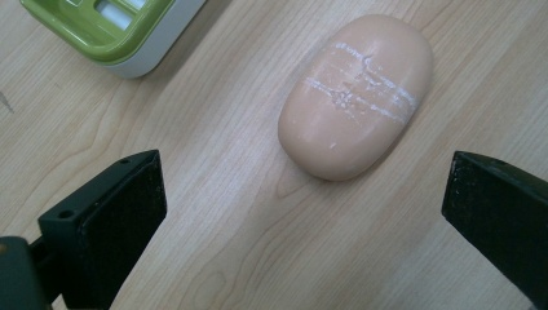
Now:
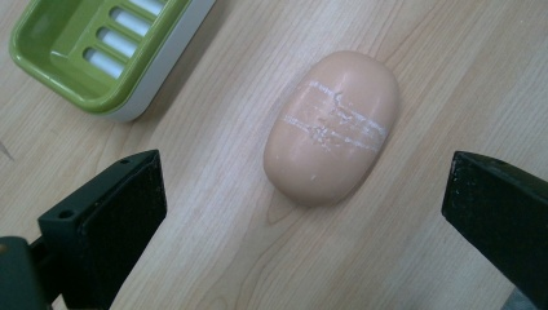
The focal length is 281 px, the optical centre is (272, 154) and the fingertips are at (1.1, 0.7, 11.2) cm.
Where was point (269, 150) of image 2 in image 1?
[285, 114]
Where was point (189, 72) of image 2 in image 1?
[205, 32]
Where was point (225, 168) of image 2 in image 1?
[235, 135]
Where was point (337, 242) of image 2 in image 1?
[351, 222]
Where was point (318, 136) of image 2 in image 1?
[342, 101]
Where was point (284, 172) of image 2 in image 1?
[301, 138]
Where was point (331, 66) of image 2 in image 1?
[361, 28]
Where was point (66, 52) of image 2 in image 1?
[77, 1]
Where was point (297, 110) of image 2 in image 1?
[321, 72]
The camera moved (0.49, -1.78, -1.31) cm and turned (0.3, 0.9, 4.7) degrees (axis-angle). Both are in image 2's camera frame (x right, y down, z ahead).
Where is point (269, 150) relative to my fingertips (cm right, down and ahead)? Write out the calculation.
In image 1: (285, 114)
Lens distortion: small
Without the rotation = (285, 114) rotated by (-0.3, -0.9, -4.7) degrees = (277, 115)
Disparity in y = 115 - 150 = -35 px
Pixels from centre = 115 - 154 = -39 px
Depth = (focal length * move down - pixels from centre * move ahead) / disparity = (281 * (-1.78) - (-39) * (-1.31)) / (-35) = (-500.18 - 51.09) / (-35) = -551.27 / (-35) = 15.8 cm
Right of the camera = (x - centre x) * depth / focal length = (269 - 272) * 15.8 / 281 = -0.2 cm
Down from the camera = (y - centre y) * depth / focal length = (150 - 154) * 15.8 / 281 = -0.2 cm
Offset = (right, down, depth) - fingertips = (-0.2, -0.2, 15.8) - (1.1, 0.7, 11.2) = (-1.3, -0.9, 4.6) cm
Is that point where the fingertips would close? no
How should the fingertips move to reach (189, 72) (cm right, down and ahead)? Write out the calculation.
In image 1: (205, 32)
Lens distortion: small
Without the rotation = (205, 32) rotated by (-0.3, -0.9, -4.7) degrees = (191, 39)
Disparity in y = 39 - 72 = -33 px
Pixels from centre = 39 - 154 = -115 px
Depth = (focal length * move down - pixels from centre * move ahead) / disparity = (281 * (-1.78) - (-115) * (-1.31)) / (-33) = (-500.18 - 150.65) / (-33) = -650.83 / (-33) = 19.7 cm
Right of the camera = (x - centre x) * depth / focal length = (189 - 272) * 19.7 / 281 = -5.8 cm
Down from the camera = (y - centre y) * depth / focal length = (72 - 154) * 19.7 / 281 = -5.7 cm
Offset = (right, down, depth) - fingertips = (-5.8, -5.7, 19.7) - (1.1, 0.7, 11.2) = (-6.9, -6.4, 8.5) cm
Is that point where the fingertips would close? no
